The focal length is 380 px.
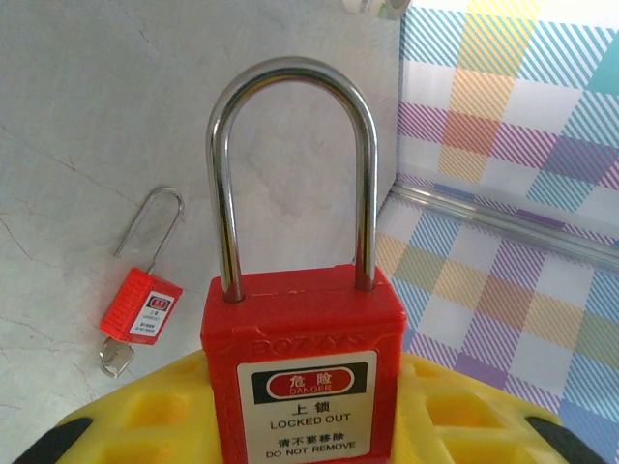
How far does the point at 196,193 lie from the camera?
0.28m

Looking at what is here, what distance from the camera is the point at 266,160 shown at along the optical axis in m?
0.35

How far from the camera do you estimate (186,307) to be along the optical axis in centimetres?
32.6

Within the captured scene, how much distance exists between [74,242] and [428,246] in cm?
74.1

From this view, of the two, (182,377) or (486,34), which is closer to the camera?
(182,377)

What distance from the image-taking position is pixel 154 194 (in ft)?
0.81

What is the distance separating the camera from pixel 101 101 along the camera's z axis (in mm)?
194

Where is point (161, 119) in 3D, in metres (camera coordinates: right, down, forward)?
(-0.088, -0.070, 0.232)

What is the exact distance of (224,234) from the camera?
2.82 inches

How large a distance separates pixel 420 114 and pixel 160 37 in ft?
1.88

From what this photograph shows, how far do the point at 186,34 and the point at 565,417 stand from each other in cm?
78.9

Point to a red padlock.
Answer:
(300, 338)

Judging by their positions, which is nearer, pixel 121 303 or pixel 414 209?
pixel 121 303

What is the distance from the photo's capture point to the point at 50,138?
17.9 cm

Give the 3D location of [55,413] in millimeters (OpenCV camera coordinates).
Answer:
(-160, 116, 241)

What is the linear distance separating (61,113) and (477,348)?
749 millimetres

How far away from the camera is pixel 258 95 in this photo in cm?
30.8

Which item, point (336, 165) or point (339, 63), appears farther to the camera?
point (336, 165)
